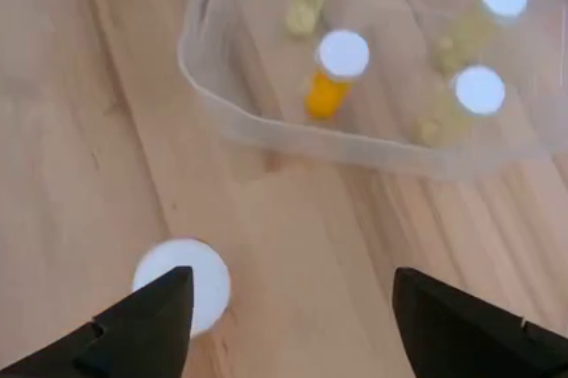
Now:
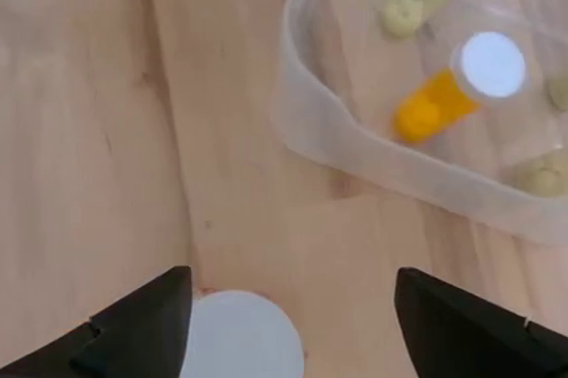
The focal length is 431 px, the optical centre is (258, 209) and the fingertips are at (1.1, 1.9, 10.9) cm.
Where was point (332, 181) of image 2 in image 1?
[264, 158]
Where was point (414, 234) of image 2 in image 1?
[338, 192]
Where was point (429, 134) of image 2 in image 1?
[332, 110]
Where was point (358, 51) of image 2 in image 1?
[271, 55]
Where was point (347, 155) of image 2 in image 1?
[269, 140]
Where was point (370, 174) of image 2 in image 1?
[291, 149]
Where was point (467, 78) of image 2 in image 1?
[327, 68]
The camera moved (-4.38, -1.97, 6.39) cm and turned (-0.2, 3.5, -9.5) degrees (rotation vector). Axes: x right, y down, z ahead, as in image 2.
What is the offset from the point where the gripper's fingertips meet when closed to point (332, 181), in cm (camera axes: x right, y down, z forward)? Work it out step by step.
In image 1: (264, 158)
Lens distortion: small
Without the rotation = (264, 158) rotated by (0.2, -3.5, 9.5) degrees = (246, 156)
Shift in x = 246 - 332 = -86 px
Pixels from centre = 246 - 258 = -12 px
Depth = (focal length * move right - pixels from centre * move ahead) / shift = (431 * (-4.38) - (-12) * 6.39) / (-86) = (-1887.78 - (-76.68)) / (-86) = -1811.1 / (-86) = 21.1 cm
Right of the camera = (x - centre x) * depth / focal length = (332 - 258) * 21.1 / 431 = 3.6 cm
Down from the camera = (y - centre y) * depth / focal length = (181 - 209) * 21.1 / 431 = -1.4 cm
Offset = (right, down, depth) - fingertips = (3.6, -1.4, 21.1) - (1.1, 1.9, 10.9) = (2.5, -3.3, 10.2) cm
Would closing now pinch that exact spot? no
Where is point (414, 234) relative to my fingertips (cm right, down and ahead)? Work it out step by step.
In image 1: (338, 192)
Lens distortion: small
Without the rotation = (338, 192) rotated by (0.2, -3.5, 9.5) degrees = (313, 202)
Shift in x = 313 - 414 = -101 px
Pixels from centre = 313 - 258 = 55 px
Depth = (focal length * move right - pixels from centre * move ahead) / shift = (431 * (-4.38) - 55 * 6.39) / (-101) = (-1887.78 - 351.45) / (-101) = -2239.23 / (-101) = 22.2 cm
Right of the camera = (x - centre x) * depth / focal length = (414 - 258) * 22.2 / 431 = 8.0 cm
Down from the camera = (y - centre y) * depth / focal length = (234 - 209) * 22.2 / 431 = 1.3 cm
Offset = (right, down, depth) - fingertips = (8.0, 1.3, 22.2) - (1.1, 1.9, 10.9) = (6.9, -0.6, 11.3) cm
Would closing now pinch that exact spot? no
